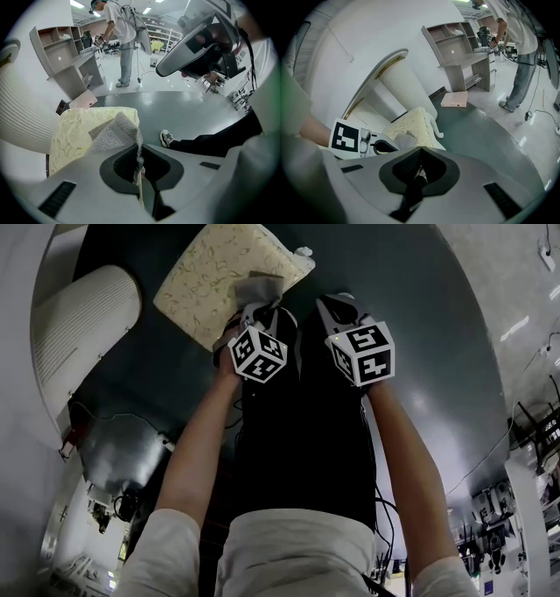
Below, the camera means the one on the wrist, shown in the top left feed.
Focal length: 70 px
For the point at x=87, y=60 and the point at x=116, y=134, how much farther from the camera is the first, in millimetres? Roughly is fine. 699 mm
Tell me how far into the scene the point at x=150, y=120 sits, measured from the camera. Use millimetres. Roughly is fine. 593 mm
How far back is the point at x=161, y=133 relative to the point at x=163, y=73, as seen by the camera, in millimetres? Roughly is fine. 427 mm
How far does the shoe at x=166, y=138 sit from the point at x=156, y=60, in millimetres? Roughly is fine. 2322 mm
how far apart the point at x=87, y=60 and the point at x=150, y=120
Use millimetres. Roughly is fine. 1442 mm
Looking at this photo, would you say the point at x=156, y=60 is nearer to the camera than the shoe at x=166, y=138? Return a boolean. false
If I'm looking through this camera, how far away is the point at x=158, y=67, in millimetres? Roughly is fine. 88 mm
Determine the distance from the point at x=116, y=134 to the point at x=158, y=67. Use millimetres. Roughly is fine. 140 mm
